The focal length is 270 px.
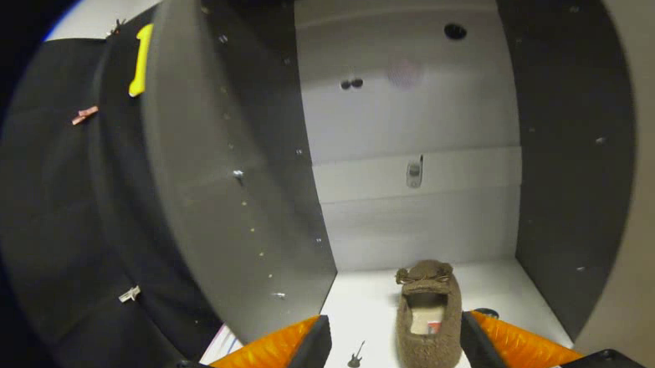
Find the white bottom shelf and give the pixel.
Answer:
[505, 293]

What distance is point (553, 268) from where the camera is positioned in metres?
0.226

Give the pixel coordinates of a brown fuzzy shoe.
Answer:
(428, 319)

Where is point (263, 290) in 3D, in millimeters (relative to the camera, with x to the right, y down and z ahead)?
(-71, 122, 253)

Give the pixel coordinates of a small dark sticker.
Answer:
[355, 357]

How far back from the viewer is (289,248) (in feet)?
1.053

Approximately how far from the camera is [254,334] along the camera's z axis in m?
0.213

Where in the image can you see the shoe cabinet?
[247,142]

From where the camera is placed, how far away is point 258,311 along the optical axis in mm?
234

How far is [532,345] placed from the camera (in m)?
0.069

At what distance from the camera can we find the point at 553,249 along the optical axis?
0.231 meters

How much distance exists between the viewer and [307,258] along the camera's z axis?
0.359 metres

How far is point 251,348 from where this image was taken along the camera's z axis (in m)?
0.102
